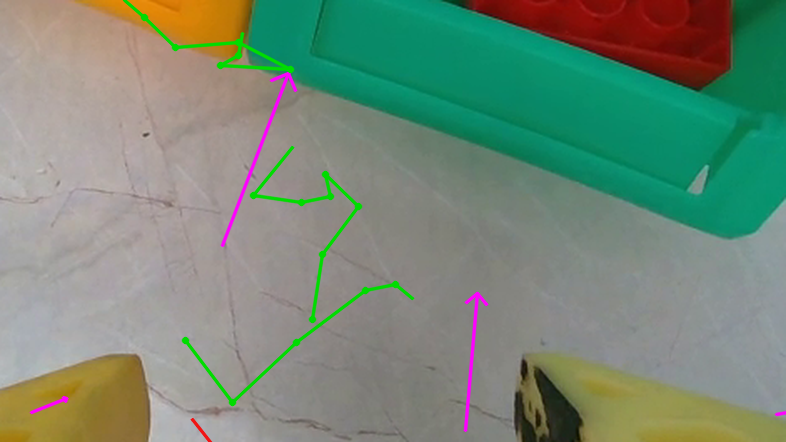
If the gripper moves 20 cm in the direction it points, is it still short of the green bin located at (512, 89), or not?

No

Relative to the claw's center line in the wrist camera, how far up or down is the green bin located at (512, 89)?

Up 2.0 cm

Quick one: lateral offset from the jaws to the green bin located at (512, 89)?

Right 4.0 cm

